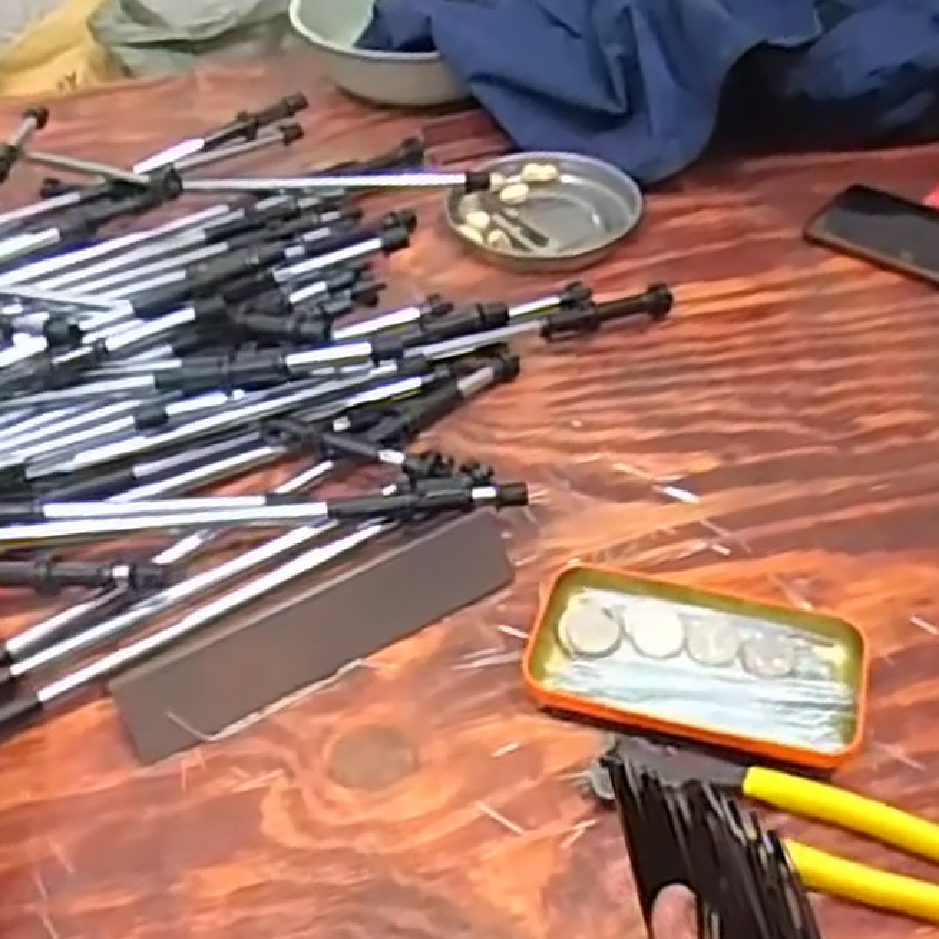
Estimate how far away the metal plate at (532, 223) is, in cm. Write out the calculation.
Edges: (442, 212), (643, 211)
Physical span ≈ 13.9 cm
Apparent span = √((643 − 442)² + (212 − 211)²) = 201 px
Focal length ≈ 1140 px
Depth = focal length × physical span / apparent span = 1140 × 13.9 / 201 = 78.8 cm
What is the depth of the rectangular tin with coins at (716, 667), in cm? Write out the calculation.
Edges: (531, 630), (866, 700)
Physical span ≈ 15.3 cm
Apparent span = √((866 − 531)² + (700 − 630)²) = 342 px
Depth = focal length × physical span / apparent span = 1140 × 15.3 / 342 = 51.0 cm
